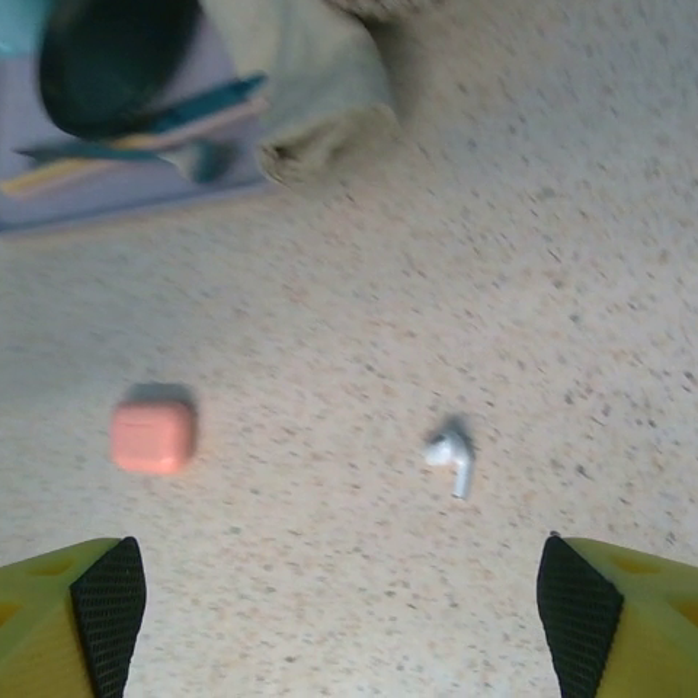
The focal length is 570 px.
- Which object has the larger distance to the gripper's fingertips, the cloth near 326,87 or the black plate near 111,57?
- the black plate
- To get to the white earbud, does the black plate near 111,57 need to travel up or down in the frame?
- down
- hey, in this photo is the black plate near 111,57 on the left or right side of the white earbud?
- left
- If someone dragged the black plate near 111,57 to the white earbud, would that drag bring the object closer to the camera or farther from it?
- closer
